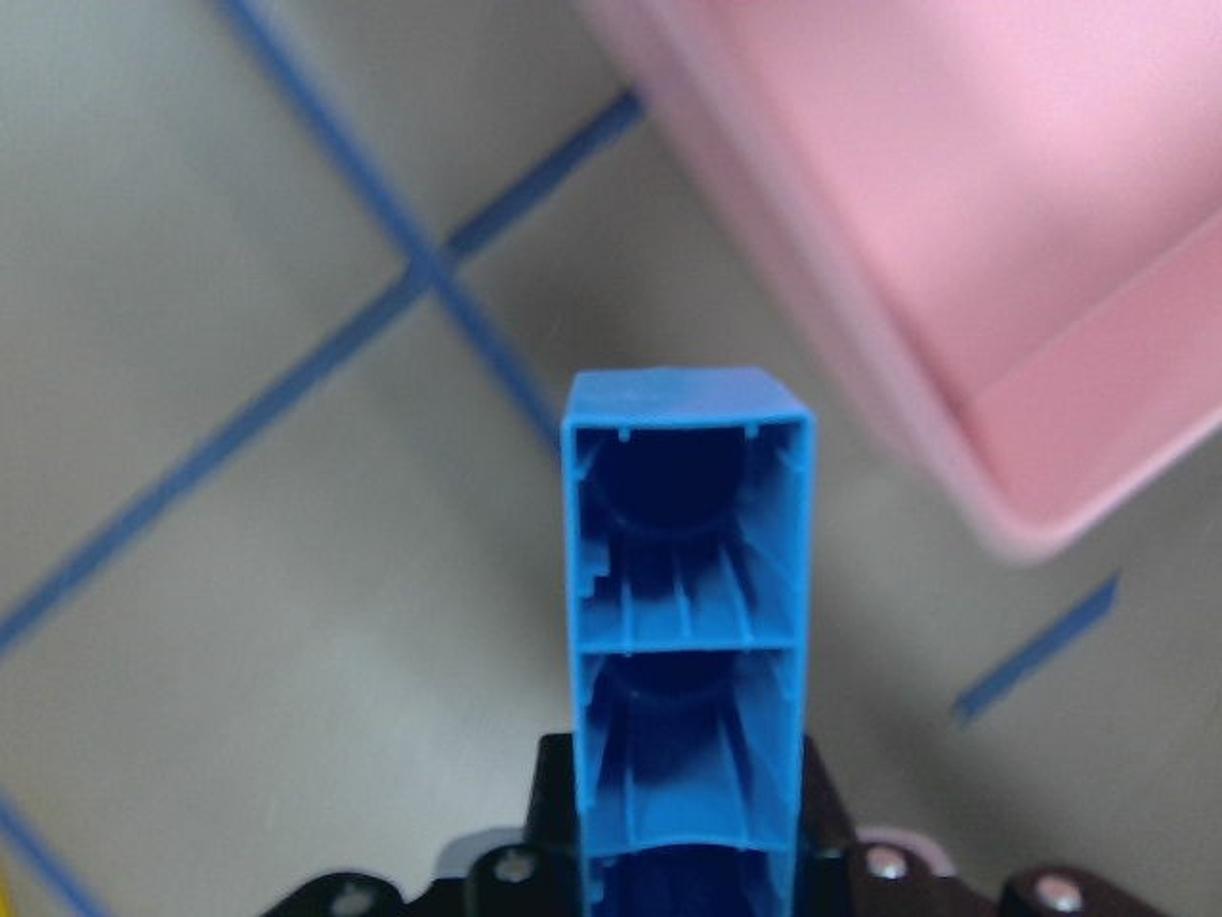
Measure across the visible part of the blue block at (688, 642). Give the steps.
Actual size ≈ 3.3 cm
Endpoints: (569, 642), (808, 642)
Size in pixels = 808 - 569 = 239 px
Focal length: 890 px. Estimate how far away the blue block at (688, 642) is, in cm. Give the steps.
Depth = focal length × actual size / size in pixels = 890 × 3.3 / 239 = 12.3 cm
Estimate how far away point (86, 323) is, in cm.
30.1
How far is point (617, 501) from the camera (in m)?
0.156
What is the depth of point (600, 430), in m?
0.126
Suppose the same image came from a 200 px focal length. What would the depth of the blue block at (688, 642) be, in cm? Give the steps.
Depth = focal length × actual size / size in pixels = 200 × 3.3 / 239 = 2.8 cm
